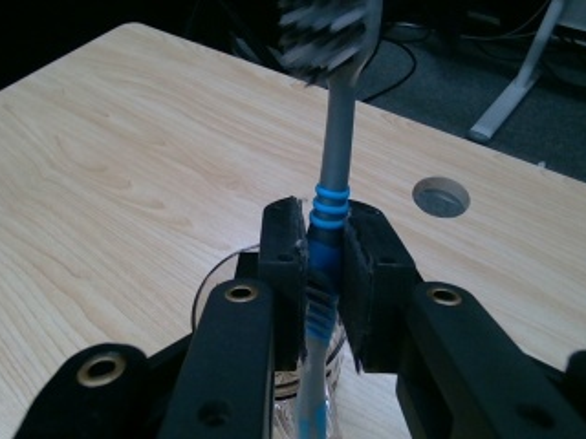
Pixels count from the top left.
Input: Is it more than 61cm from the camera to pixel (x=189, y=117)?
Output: nope
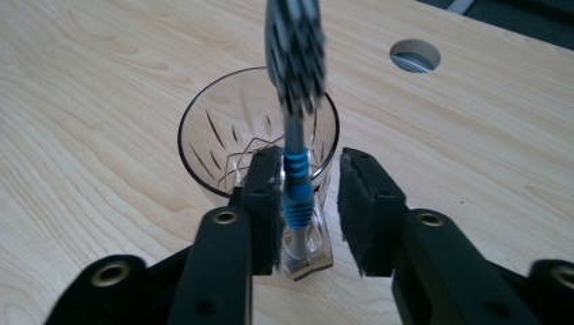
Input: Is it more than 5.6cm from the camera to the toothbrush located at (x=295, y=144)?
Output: yep
